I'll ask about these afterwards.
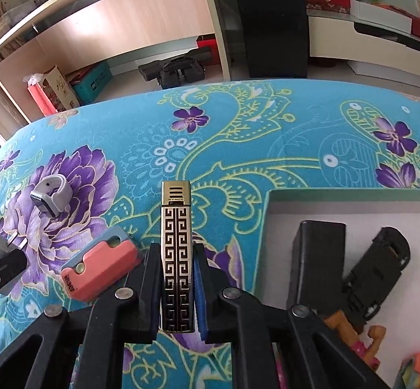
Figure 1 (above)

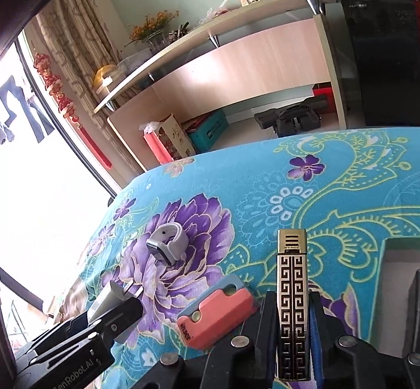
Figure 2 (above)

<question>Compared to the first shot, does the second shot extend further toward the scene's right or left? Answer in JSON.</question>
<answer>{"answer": "left"}</answer>
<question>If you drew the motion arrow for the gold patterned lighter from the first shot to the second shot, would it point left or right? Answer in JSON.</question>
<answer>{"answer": "right"}</answer>
